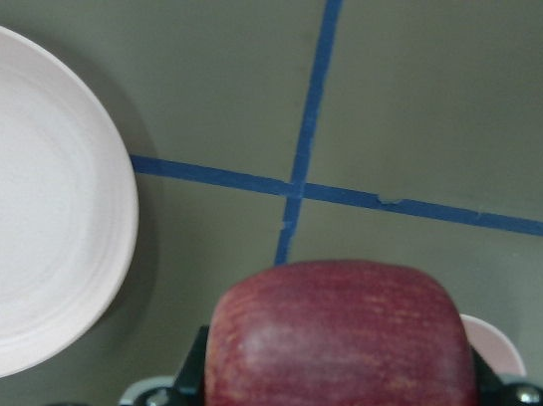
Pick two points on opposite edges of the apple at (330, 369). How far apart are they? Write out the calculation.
Actual span ≈ 6.6 cm
Edge pixels: (205, 369), (472, 369)
Span in the image = 472 - 205 = 267 px
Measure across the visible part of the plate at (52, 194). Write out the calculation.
Actual span ≈ 16.4 cm
Edge pixels: (51, 55), (51, 355)
Span in the image = 355 - 55 = 300 px
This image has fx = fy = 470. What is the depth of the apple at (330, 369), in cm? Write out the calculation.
Distance = focal length × actual span / span in the image = 470 × 6.6 / 267 = 11.6 cm
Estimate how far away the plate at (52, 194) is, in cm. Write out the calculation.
Distance = focal length × actual span / span in the image = 470 × 16.4 / 300 = 25.7 cm
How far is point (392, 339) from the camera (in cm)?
11.1
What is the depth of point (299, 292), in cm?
12.1
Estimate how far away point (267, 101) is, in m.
0.28
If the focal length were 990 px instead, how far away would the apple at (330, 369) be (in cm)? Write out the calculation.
Distance = focal length × actual span / span in the image = 990 × 6.6 / 267 = 24.5 cm
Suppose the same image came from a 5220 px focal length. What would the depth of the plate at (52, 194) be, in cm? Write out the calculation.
Distance = focal length × actual span / span in the image = 5220 × 16.4 / 300 = 285.4 cm
